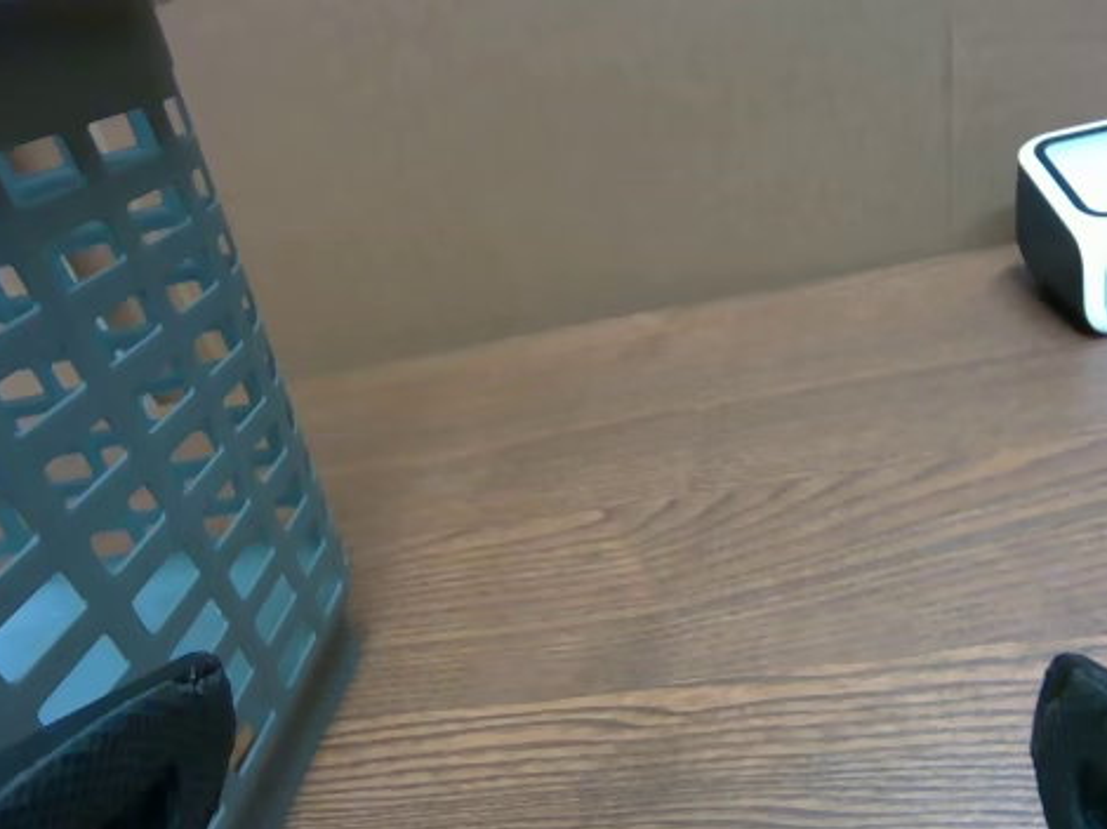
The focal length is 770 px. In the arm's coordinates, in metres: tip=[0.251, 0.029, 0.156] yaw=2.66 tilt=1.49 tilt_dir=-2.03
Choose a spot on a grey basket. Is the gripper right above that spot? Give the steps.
Grey basket: at (43, 297)
Spot straight below the gripper: below the picture
Error right in the picture ≈ -0.148 m
Error up in the picture ≈ 0.123 m
Picture right, in the arm's axes = (cos(yaw), sin(yaw)) = (cos(2.66), sin(2.66)) = (-0.886, 0.463)
Picture up, in the arm's axes = (-sin(yaw), cos(yaw)) = (-0.463, -0.886)
Move = error right × picture right + error up × picture up = -0.148 × (-0.886, 0.463) + 0.123 × (-0.463, -0.886) = (0.074, -0.178) m
Target = tip + move = (0.251, 0.029) + (0.074, -0.178) = (0.325, -0.149) m
Distance to move = √(0.074² + (-0.178)²) = 0.193 m
Lined up (within 0.02 m)? 0.193 ≥ 0.02, so no
